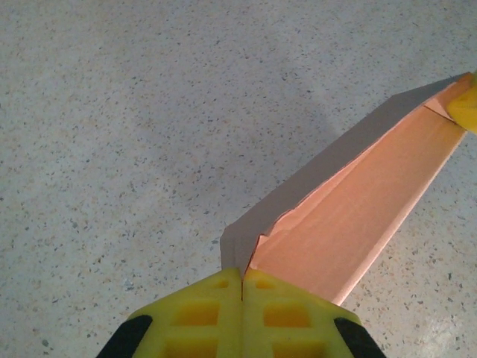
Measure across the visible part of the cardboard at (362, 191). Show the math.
Real size ≈ 5.5 cm
Endpoints: (328, 147), (394, 231)
Size in the image = √((394 - 328)² + (231 - 147)²) = 107 px
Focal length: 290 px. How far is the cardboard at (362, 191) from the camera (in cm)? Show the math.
Depth = focal length · real size / size in the image = 290 · 5.5 / 107 = 14.9 cm
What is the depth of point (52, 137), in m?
0.282
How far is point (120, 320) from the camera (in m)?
0.207
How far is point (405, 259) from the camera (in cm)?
22.9
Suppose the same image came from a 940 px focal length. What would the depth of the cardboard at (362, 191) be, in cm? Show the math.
Depth = focal length · real size / size in the image = 940 · 5.5 / 107 = 48.3 cm
